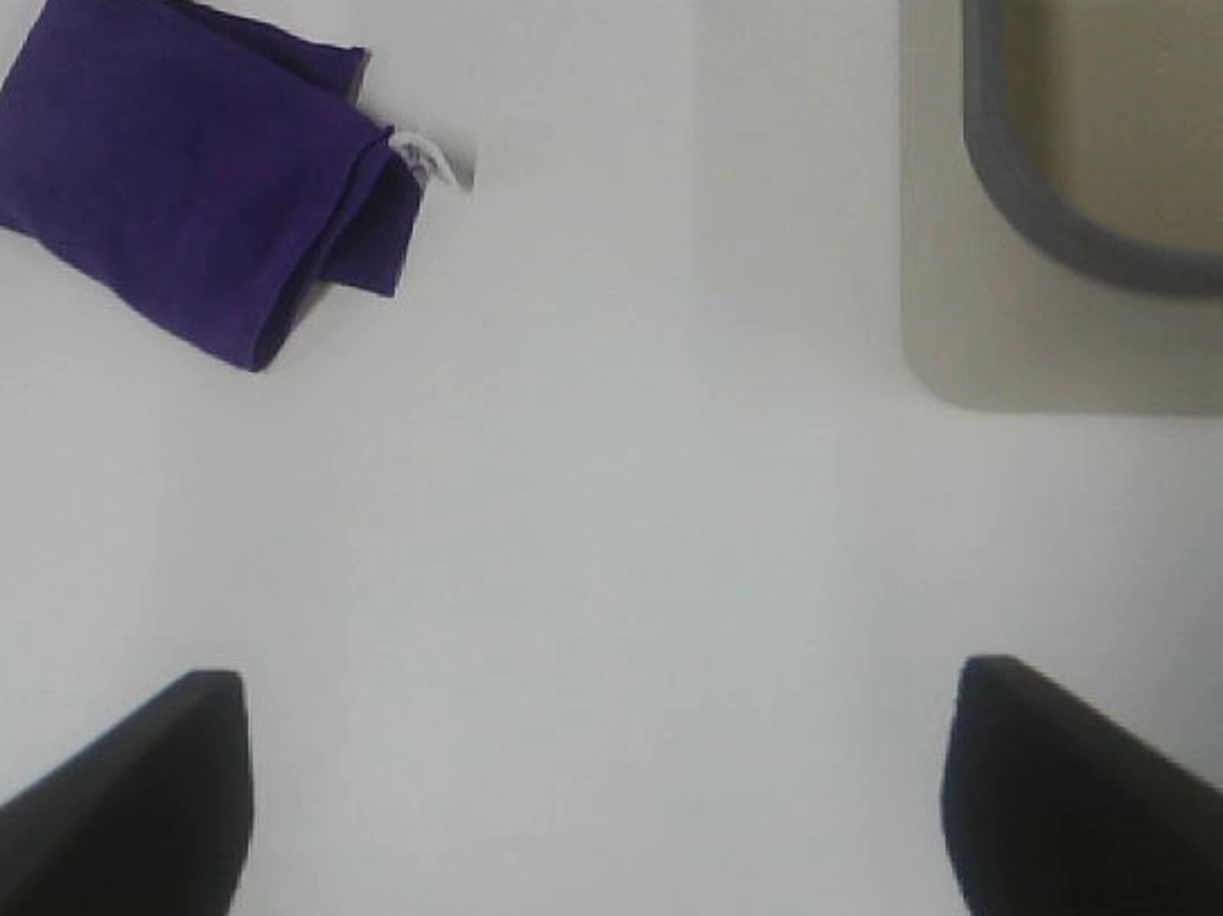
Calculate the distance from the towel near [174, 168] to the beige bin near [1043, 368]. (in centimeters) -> approx. 36.4 centimeters
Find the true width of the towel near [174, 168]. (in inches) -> approx. 7.7 inches
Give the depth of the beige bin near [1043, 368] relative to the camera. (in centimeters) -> approx. 37.1 centimeters
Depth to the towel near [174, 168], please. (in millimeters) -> approx. 494 millimeters
